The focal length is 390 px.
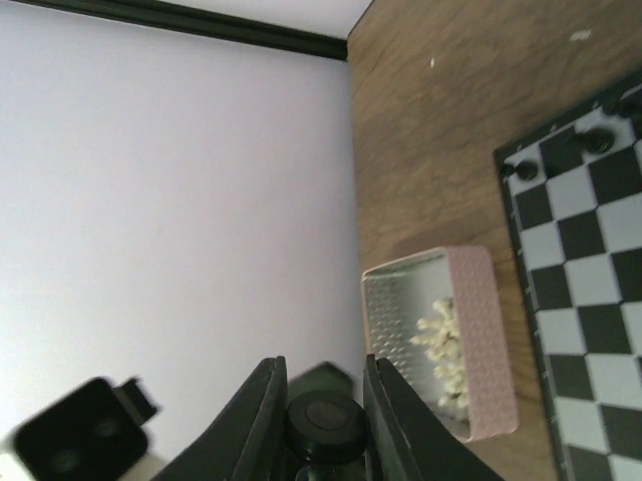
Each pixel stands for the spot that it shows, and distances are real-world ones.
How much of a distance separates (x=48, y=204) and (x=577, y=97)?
0.631 meters

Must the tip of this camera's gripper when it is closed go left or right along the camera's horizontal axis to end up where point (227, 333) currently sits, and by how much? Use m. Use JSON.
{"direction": "left", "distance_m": 0.144}

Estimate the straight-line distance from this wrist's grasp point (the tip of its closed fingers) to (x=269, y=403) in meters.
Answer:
0.028

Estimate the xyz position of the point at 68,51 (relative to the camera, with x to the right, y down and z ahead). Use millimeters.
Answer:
(-375, -283, 580)

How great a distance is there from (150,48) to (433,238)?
535 millimetres

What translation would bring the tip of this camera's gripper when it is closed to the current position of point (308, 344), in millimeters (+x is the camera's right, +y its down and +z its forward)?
(-19, 137, 552)

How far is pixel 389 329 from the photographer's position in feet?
1.653

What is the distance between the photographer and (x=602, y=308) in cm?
25.8

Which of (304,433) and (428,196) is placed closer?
(304,433)

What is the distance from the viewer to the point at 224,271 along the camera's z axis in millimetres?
617

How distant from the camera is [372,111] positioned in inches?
22.97

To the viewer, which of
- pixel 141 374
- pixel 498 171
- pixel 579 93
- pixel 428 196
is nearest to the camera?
pixel 579 93

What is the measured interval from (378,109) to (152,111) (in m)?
0.351

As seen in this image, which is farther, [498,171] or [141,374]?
[141,374]

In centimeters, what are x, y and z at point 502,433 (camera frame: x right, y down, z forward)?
(15.8, 16.7, 33.5)

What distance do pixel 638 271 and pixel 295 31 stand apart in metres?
0.638

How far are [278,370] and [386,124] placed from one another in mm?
511

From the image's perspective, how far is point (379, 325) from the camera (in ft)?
1.648

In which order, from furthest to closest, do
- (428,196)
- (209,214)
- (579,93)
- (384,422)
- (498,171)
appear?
(209,214)
(428,196)
(498,171)
(579,93)
(384,422)

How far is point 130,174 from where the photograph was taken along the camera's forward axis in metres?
0.589

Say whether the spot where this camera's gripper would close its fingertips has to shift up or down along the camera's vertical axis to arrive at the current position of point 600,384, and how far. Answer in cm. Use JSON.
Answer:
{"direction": "down", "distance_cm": 6.2}

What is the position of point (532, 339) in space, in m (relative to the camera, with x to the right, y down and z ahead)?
(0.170, 0.079, 0.310)

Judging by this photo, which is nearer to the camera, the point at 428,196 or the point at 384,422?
the point at 384,422

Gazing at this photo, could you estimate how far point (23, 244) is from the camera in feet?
1.735

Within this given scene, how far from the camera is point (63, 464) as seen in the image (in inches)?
5.92

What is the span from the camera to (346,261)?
27.20 inches

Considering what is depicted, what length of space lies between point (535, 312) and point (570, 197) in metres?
0.092
